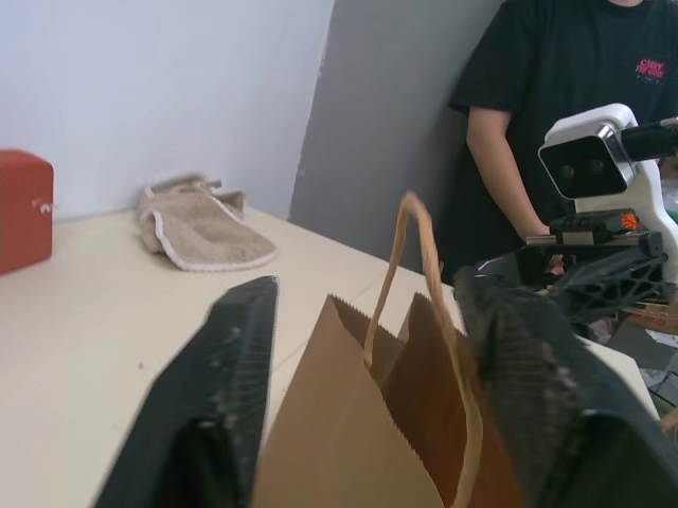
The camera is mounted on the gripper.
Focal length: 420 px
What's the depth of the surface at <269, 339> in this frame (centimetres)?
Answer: 8.5
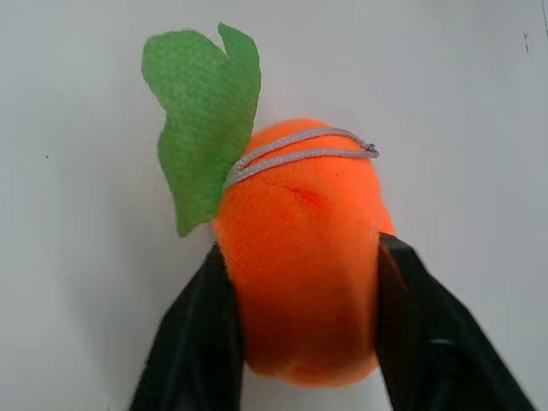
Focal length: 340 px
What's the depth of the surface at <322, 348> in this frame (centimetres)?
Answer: 7.3
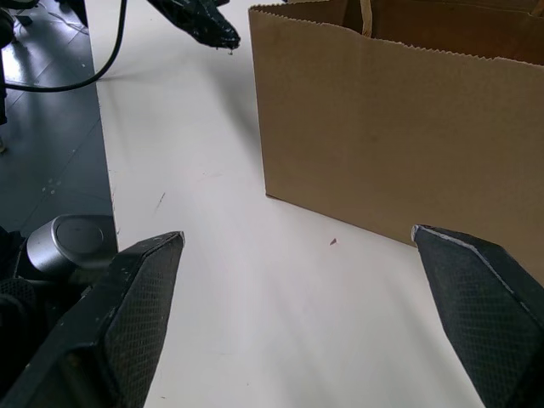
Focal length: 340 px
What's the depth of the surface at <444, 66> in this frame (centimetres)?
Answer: 13.8
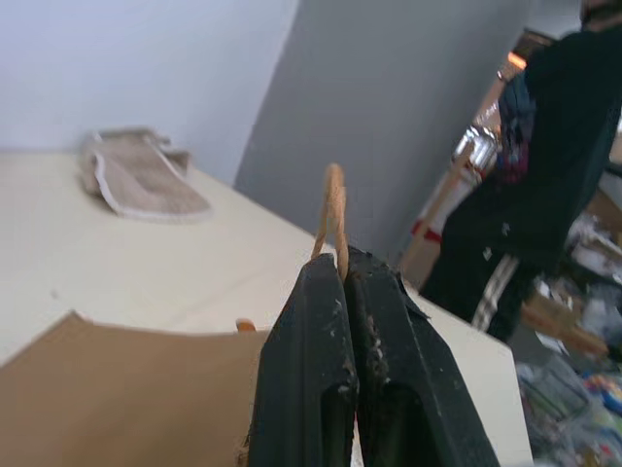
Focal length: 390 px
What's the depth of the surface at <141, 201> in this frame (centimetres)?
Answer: 57.6
